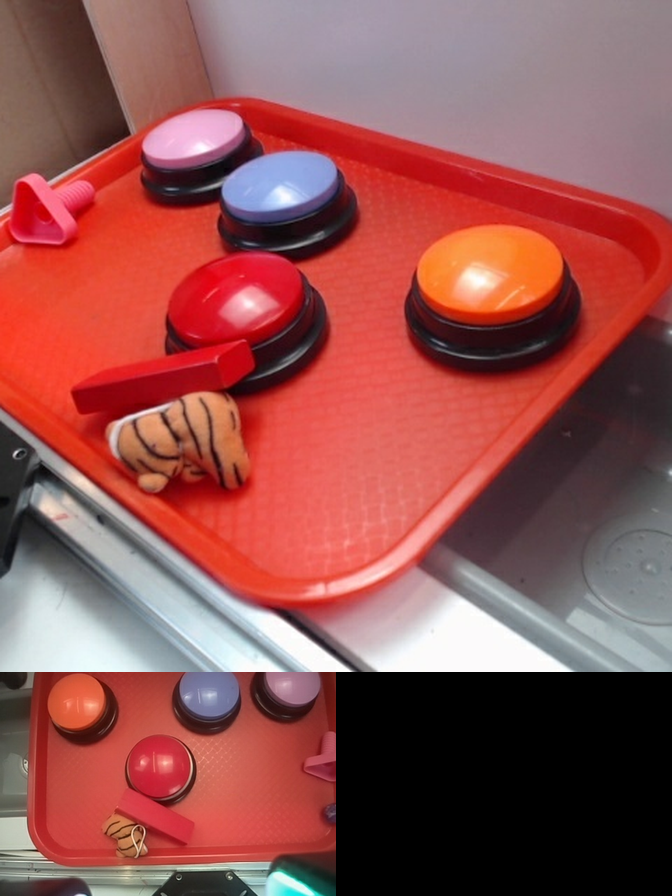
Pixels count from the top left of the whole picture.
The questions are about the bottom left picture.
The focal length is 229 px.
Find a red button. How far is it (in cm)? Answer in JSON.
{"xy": [159, 766], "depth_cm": 25.7}
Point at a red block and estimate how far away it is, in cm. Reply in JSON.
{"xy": [155, 817], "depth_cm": 26.1}
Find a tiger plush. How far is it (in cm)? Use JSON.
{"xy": [125, 836], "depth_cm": 25.9}
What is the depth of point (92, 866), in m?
0.284
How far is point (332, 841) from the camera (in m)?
0.281
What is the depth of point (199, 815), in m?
0.290
